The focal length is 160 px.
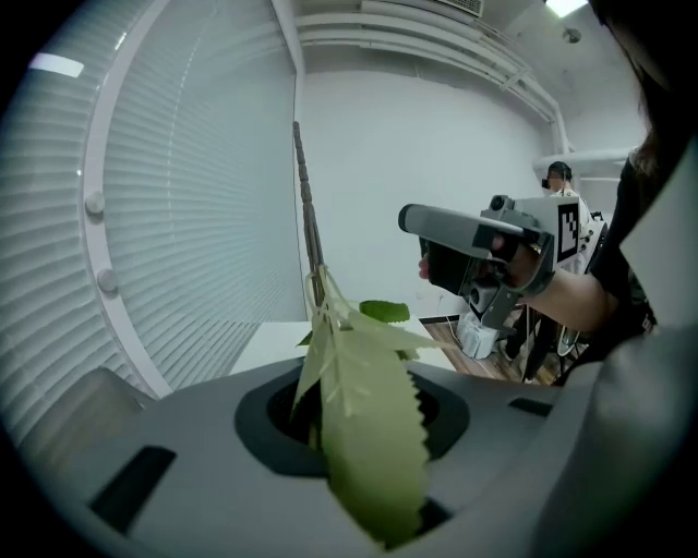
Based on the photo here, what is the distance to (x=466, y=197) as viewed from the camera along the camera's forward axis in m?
1.165

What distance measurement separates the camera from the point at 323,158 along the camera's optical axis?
1.047m

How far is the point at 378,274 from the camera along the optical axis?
4.321 feet

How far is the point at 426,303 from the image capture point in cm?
145.2

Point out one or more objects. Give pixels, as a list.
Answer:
- serrated leaf (365, 437)
- stem (307, 219)

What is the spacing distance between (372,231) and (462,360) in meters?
1.414

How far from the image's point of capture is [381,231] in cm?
122.1

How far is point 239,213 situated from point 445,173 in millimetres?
1459

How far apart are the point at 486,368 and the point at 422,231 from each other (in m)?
1.747

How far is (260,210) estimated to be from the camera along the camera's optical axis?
2.013 feet

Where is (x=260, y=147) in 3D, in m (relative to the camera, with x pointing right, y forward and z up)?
(-0.378, 0.542, 0.547)

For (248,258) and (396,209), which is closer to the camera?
(248,258)

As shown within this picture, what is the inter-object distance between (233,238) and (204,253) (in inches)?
5.44

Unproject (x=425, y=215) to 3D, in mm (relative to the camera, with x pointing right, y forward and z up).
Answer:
(59, 115, 47)

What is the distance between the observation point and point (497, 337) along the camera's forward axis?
3.737 ft

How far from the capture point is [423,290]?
1.405m

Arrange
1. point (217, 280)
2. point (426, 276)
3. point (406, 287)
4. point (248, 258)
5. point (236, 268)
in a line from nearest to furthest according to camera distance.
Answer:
point (426, 276), point (217, 280), point (236, 268), point (248, 258), point (406, 287)
